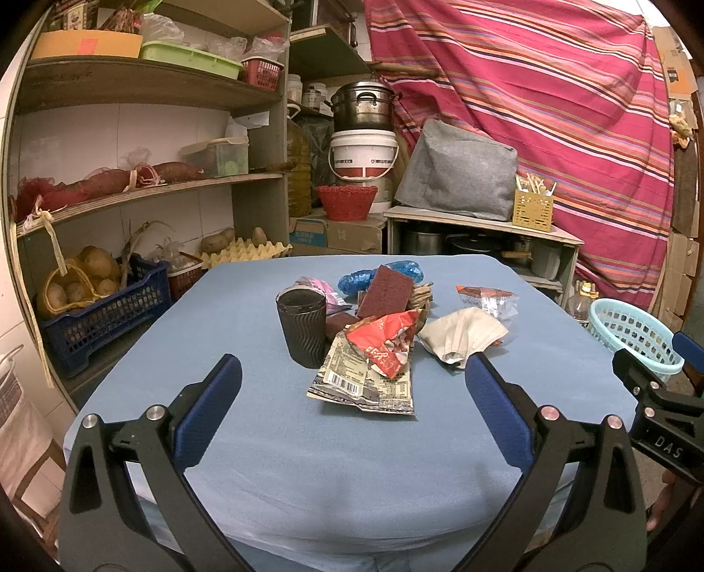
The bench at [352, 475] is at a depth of 17.4 centimetres.
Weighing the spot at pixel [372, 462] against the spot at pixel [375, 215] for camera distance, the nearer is the spot at pixel [372, 462].
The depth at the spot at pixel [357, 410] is 24.3 centimetres.
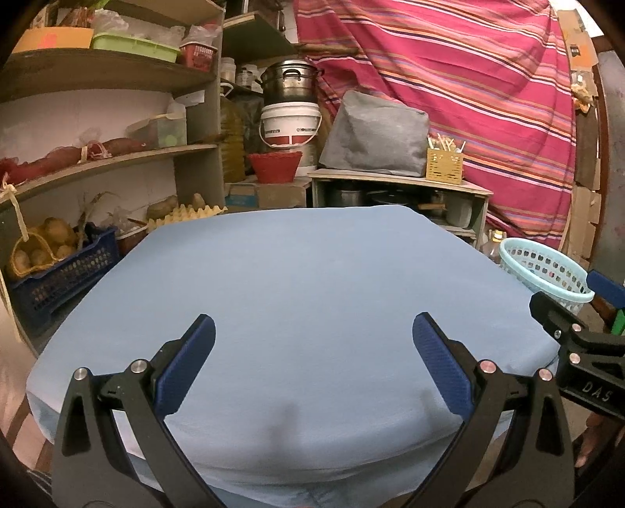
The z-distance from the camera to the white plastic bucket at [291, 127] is 104.4 centimetres.
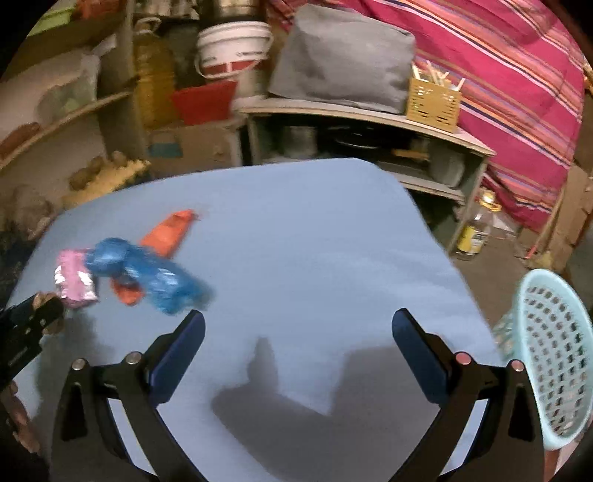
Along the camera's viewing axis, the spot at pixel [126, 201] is 31.2 centimetres out.
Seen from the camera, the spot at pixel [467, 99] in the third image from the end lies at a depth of 100.9 centimetres.
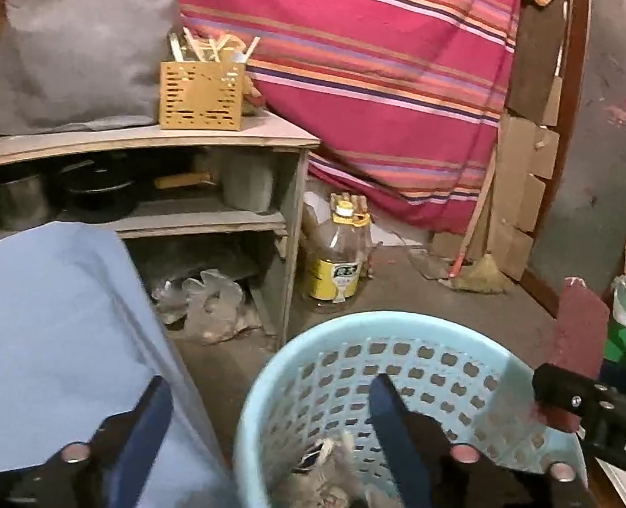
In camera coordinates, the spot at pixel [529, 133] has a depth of 133.8 centimetres.
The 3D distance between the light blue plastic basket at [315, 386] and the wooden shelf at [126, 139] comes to 52.7 centimetres.
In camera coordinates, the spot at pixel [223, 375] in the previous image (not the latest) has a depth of 14.2 centimetres.
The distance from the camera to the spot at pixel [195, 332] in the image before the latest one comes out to 9.2 centimetres.
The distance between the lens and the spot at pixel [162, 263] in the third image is 17.2 centimetres.
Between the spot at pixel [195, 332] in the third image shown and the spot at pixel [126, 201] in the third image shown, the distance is 35.3 centimetres.
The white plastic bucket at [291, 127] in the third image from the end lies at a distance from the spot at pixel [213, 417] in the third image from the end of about 114.6 centimetres.
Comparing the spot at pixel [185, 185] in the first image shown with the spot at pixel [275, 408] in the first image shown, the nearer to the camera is the spot at pixel [275, 408] in the first image shown.
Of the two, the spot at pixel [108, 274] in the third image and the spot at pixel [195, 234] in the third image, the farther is the spot at pixel [195, 234] in the third image.
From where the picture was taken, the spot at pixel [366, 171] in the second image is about 102.8 centimetres away.
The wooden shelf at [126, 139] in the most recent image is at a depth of 55.7 centimetres.
